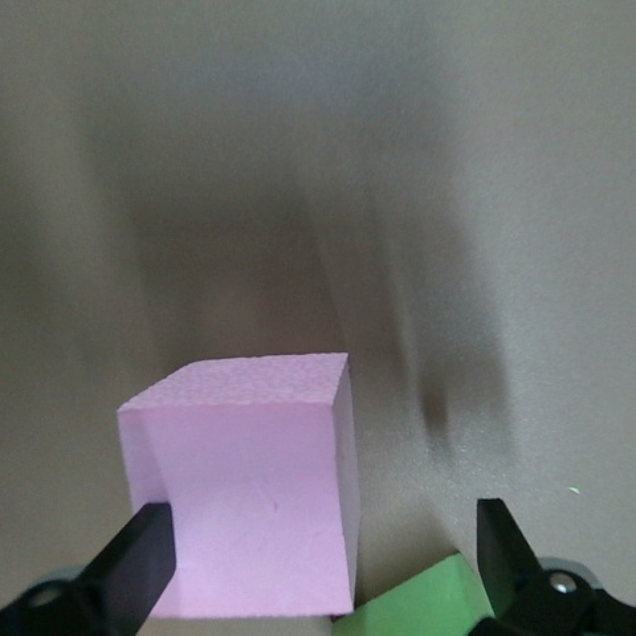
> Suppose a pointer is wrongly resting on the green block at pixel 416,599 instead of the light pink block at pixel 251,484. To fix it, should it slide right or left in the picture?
left
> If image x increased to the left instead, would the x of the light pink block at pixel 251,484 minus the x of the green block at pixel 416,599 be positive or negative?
positive
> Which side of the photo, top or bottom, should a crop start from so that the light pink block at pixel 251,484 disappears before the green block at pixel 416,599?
top
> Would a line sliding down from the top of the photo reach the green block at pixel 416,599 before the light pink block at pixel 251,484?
no
